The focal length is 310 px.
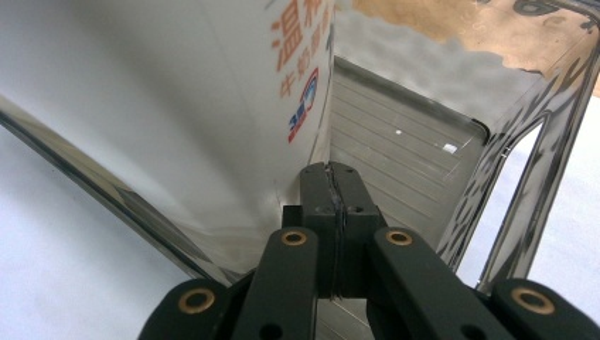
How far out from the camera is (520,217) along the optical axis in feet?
0.291

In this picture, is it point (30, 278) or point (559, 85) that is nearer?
point (559, 85)

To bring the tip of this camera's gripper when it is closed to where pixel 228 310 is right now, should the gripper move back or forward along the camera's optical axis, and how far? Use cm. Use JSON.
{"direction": "back", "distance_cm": 5.8}

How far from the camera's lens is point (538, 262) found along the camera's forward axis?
0.146m

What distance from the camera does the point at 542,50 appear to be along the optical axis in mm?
133

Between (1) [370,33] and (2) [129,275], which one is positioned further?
(1) [370,33]

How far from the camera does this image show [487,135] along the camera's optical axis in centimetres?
17.5

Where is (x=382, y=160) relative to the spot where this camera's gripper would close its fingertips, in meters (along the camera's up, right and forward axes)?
(0.011, 0.038, 0.060)

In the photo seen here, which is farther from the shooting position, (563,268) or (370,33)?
(370,33)

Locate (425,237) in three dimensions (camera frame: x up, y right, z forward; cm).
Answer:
(-3.4, 6.3, 15.3)

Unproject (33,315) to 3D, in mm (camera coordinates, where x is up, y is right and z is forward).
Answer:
(-69, -127, 146)

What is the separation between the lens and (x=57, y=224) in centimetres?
16.5

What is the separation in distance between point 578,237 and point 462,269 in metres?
0.061

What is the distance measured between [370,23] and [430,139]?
0.074 metres

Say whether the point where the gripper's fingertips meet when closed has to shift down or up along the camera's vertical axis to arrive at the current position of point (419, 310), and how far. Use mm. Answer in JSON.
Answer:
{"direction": "down", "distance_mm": 17}

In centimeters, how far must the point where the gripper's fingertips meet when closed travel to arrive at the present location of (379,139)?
7.9

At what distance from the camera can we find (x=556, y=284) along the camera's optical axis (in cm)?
14.2

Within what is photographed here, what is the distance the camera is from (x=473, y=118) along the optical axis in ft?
0.586

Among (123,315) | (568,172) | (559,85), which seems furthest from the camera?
(568,172)

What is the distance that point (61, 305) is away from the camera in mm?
147

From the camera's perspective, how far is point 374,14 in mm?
166

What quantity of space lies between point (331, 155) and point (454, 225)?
0.238ft

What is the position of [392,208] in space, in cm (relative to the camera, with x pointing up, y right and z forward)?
(-2.0, 4.8, 16.0)

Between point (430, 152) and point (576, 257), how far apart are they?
0.083 m

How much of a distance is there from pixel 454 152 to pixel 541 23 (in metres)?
0.070

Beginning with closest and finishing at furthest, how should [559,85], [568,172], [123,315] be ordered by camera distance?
[559,85] < [123,315] < [568,172]

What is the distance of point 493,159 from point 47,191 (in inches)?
9.42
